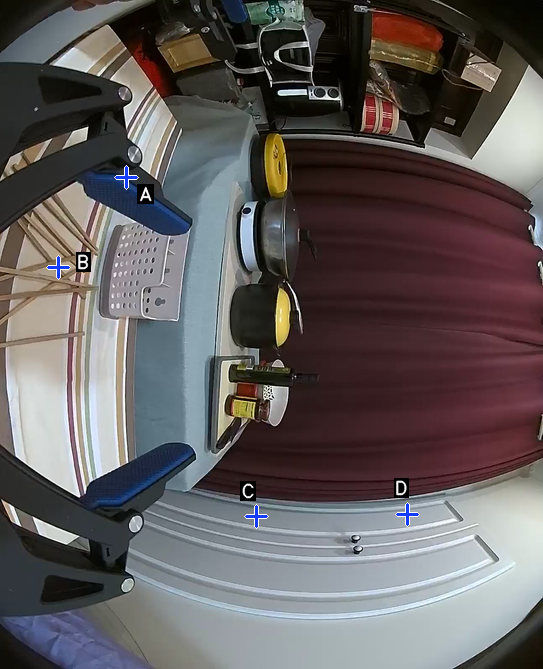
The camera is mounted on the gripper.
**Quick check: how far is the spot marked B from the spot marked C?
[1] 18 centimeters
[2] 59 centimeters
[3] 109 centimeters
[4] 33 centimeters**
[3] 109 centimeters

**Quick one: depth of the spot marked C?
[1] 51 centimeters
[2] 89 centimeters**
[2] 89 centimeters

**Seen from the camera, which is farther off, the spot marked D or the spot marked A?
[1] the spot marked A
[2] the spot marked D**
[2] the spot marked D

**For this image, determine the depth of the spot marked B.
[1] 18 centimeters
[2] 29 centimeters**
[2] 29 centimeters

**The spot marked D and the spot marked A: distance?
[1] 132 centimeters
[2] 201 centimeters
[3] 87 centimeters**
[1] 132 centimeters

